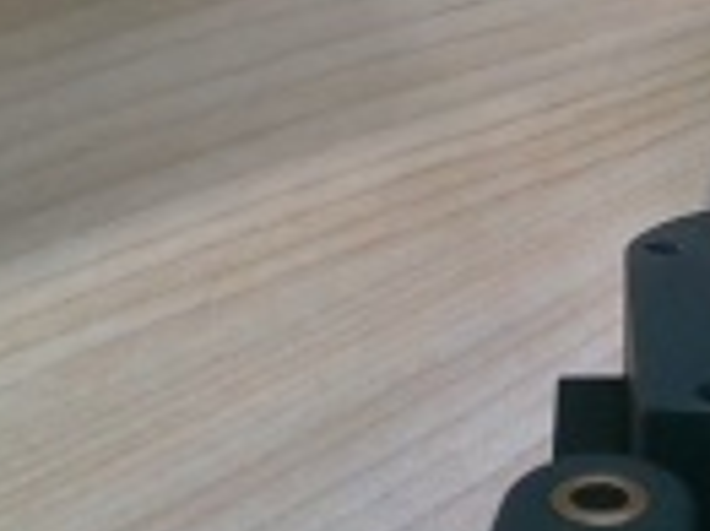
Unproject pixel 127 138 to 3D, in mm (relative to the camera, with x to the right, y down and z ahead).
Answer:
(-31, -18, 178)

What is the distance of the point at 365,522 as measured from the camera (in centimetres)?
14.0

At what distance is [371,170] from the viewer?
0.174m

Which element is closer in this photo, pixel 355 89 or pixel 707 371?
pixel 707 371

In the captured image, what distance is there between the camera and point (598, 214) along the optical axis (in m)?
0.169

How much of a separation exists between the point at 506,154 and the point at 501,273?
0.022 meters

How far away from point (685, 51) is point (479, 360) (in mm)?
72

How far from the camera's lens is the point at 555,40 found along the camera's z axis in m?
0.192

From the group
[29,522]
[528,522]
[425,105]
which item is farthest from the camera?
[425,105]

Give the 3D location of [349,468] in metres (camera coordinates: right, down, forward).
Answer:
(0.000, 0.024, 0.144)

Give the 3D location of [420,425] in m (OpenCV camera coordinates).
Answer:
(0.008, 0.020, 0.148)

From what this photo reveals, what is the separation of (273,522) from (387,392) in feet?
0.072

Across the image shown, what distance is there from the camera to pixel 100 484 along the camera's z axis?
0.144 meters

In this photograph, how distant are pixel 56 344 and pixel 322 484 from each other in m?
0.038

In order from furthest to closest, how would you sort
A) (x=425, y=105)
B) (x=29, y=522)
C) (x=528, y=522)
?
(x=425, y=105) > (x=29, y=522) > (x=528, y=522)

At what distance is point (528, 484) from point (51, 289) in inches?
3.87

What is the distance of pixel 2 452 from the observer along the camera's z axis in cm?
14.7

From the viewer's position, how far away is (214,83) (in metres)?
0.185

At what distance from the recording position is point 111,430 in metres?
0.148

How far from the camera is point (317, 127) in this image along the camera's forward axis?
0.588 feet

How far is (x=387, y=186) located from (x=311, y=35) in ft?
0.109
